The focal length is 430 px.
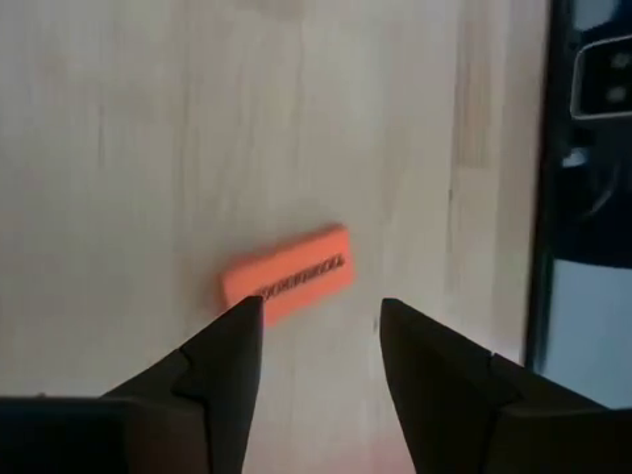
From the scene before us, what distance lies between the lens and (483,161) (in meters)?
0.24

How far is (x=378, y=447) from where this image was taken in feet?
0.66

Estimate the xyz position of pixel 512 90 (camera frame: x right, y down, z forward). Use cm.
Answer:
(11.3, -8.5, 25.7)

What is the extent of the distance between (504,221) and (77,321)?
0.768ft

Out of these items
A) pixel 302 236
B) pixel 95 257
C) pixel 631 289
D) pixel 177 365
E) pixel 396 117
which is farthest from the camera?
pixel 631 289

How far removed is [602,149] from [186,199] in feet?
0.85

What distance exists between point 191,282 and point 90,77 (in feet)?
0.22

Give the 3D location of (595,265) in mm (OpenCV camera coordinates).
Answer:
(181, 18, 290)

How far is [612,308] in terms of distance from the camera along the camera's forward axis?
0.29m

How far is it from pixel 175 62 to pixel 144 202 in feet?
0.14

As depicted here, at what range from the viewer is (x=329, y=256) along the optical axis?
0.520 feet

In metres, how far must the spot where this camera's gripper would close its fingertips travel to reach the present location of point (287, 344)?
0.06

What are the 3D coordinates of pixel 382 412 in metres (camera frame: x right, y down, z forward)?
(0.031, 0.082, 0.202)

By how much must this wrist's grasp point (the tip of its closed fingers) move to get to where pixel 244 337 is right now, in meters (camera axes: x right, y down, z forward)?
(-0.014, -0.001, -0.031)

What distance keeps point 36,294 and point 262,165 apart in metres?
0.08

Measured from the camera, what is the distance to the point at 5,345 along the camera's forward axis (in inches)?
4.00

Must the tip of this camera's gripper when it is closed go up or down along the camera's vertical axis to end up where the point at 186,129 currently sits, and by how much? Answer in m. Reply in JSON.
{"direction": "up", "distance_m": 0.054}

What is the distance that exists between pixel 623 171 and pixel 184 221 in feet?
0.87

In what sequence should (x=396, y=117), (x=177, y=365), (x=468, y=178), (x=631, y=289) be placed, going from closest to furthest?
(x=177, y=365), (x=396, y=117), (x=468, y=178), (x=631, y=289)

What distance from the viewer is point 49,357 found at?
108 millimetres

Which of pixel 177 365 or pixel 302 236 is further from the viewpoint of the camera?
pixel 302 236

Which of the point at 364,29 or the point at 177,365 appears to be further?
the point at 364,29

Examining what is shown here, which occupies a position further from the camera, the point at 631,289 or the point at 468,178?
the point at 631,289

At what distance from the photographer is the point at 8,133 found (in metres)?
0.10

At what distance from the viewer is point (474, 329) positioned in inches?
9.79

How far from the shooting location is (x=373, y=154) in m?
0.18

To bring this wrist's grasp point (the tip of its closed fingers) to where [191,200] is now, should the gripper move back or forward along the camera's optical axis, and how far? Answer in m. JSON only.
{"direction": "forward", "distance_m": 0.023}
